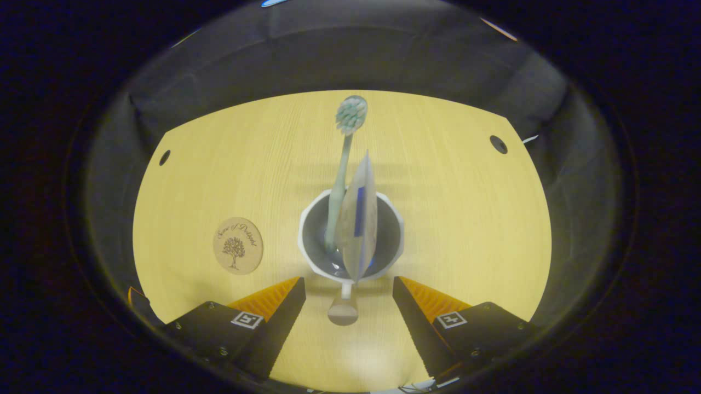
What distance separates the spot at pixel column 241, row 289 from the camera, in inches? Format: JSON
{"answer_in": 7.3}

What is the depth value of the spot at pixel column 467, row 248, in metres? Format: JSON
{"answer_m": 0.201}

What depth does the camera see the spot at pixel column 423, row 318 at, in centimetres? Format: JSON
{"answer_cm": 7.5}

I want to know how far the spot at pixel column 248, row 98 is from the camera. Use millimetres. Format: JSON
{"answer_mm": 355}

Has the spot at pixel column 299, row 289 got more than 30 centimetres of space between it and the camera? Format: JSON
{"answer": false}

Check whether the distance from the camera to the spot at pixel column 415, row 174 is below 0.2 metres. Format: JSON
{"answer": false}

